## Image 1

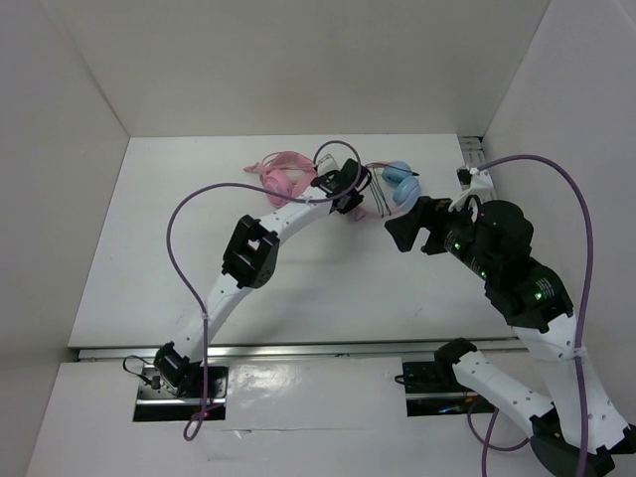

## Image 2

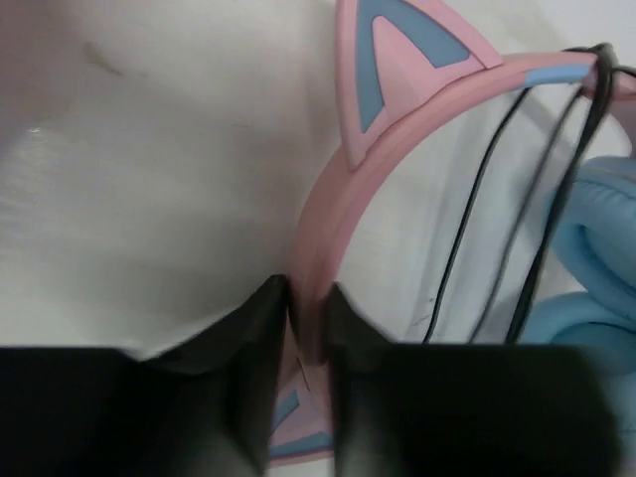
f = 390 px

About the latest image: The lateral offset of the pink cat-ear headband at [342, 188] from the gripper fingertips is 1.3 cm right.
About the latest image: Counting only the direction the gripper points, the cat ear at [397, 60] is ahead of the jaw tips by 1.9 cm.
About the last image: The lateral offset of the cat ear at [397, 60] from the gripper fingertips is 2.7 cm right.
